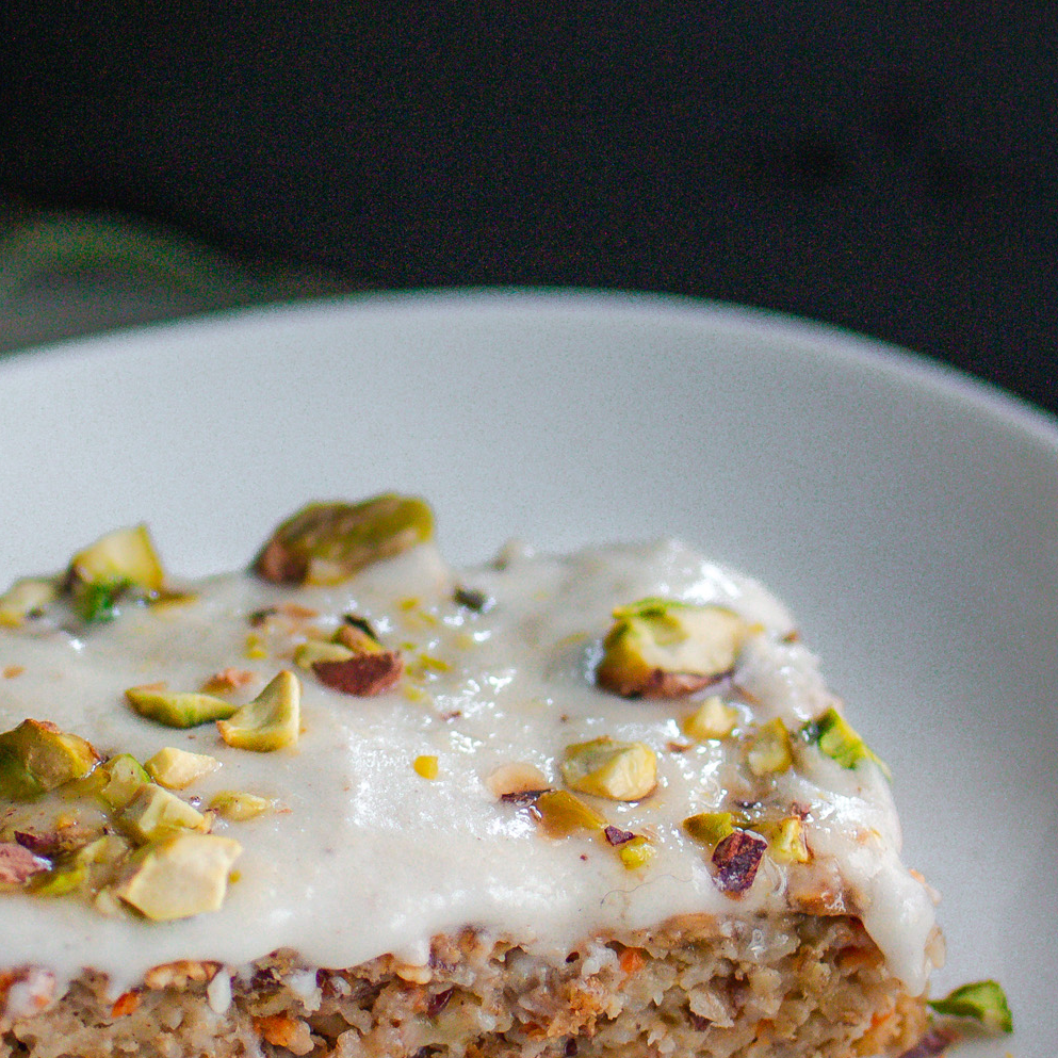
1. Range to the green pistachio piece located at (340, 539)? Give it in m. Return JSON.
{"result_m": 0.275}
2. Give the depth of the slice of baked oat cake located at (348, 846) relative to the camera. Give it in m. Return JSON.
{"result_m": 0.237}
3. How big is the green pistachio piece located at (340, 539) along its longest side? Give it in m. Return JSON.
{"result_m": 0.017}
